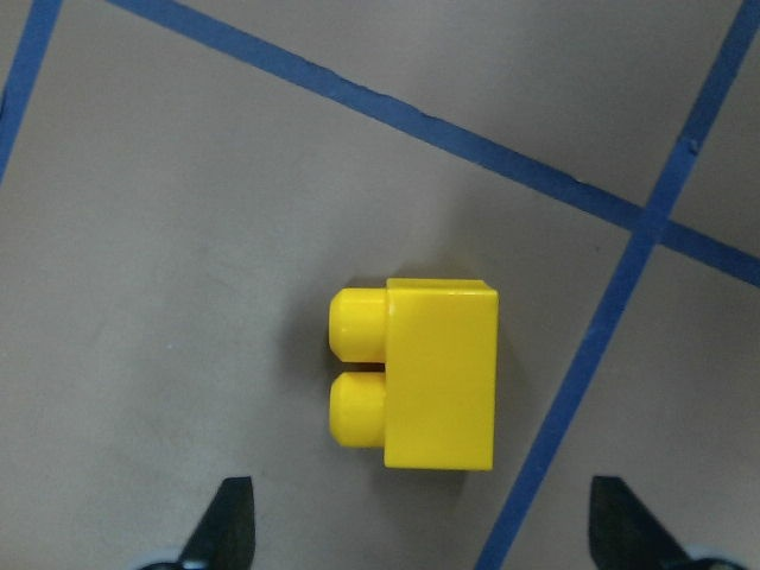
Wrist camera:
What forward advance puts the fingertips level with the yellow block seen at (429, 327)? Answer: 3.0 centimeters
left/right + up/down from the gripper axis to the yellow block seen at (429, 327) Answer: 0.3 centimeters right and 4.1 centimeters up
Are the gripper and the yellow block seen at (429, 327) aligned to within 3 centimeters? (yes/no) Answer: No
